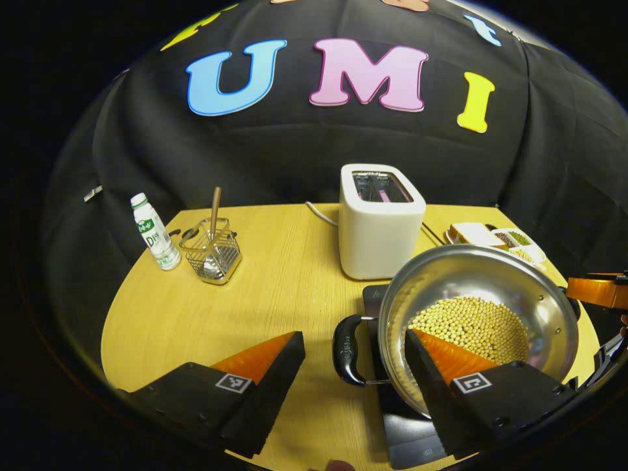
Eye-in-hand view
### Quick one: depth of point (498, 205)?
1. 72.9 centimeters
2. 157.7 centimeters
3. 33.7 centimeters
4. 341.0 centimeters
1

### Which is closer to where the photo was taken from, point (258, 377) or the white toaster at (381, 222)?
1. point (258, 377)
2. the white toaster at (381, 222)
1

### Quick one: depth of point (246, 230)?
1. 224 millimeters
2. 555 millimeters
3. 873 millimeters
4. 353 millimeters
2

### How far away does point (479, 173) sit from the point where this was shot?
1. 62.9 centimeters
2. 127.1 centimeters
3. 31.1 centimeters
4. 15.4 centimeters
1

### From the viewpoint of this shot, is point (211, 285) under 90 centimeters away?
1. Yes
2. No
1

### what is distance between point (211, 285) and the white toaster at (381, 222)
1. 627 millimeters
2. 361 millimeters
2

